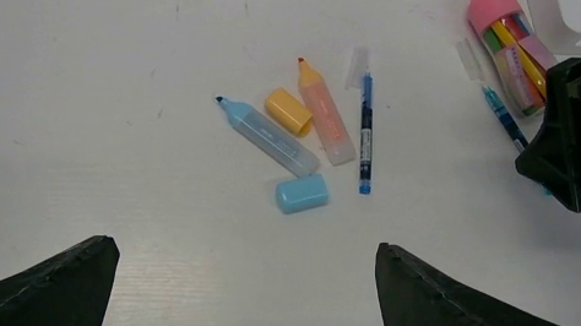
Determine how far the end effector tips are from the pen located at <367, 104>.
12.4 inches.
